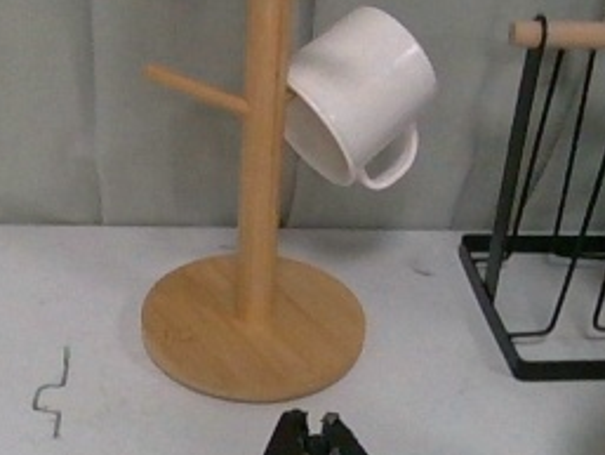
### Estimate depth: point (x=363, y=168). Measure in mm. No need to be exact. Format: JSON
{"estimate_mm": 501}

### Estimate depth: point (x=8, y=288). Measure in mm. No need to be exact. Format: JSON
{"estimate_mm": 564}

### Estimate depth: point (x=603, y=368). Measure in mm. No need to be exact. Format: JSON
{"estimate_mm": 534}

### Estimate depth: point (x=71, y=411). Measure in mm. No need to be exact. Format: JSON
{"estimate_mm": 481}

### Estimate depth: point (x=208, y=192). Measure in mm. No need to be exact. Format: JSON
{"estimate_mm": 617}

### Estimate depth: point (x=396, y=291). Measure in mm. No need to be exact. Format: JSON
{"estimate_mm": 593}

